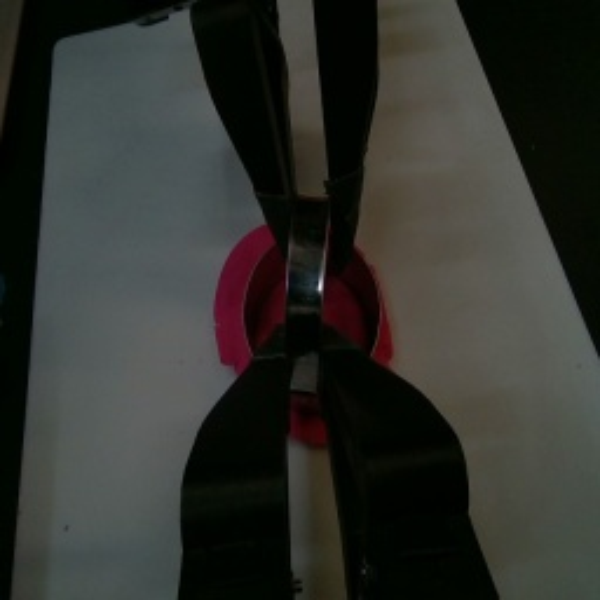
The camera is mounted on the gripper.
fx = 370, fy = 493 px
the board at pixel (118,235) depth from viewpoint (centimeters):
16.5
depth to pixel (118,378) (centimeters):
15.1
pixel (17,275) depth estimate (centimeters):
16.1
camera-to-pixel (568,512) distance (centimeters):
13.8
farther from lens, pixel (453,19) or pixel (399,303):
pixel (453,19)
pixel (29,310) z-depth (centimeters):
15.7
